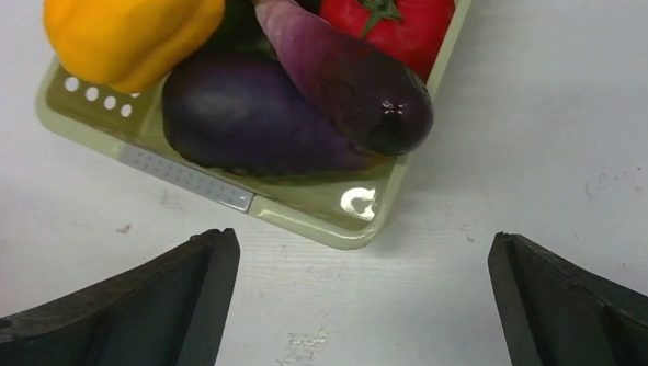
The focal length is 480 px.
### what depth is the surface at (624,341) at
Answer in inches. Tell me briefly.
The range from the camera to the surface at (624,341) is 2.7 inches.

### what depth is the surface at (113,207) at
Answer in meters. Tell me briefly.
The range from the camera to the surface at (113,207) is 0.354 meters.

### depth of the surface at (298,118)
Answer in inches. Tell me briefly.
From where the picture was taken, the surface at (298,118) is about 10.5 inches away.

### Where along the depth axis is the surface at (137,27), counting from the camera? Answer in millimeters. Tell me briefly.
The camera sees the surface at (137,27) at a depth of 241 millimeters.

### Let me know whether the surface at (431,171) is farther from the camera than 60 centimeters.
no

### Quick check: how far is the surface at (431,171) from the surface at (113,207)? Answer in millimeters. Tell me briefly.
The straight-line distance between the surface at (431,171) and the surface at (113,207) is 226 millimeters.

